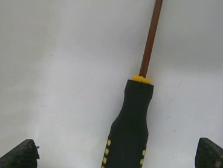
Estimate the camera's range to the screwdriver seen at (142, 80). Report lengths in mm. The camera is 152 mm from the screwdriver seen at (142, 80).
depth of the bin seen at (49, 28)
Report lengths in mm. 178 mm or so.
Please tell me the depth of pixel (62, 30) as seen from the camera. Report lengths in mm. Depth: 175 mm.
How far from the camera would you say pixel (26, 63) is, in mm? I'd estimate 183 mm.
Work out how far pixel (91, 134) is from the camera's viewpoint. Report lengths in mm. It's 177 mm away.
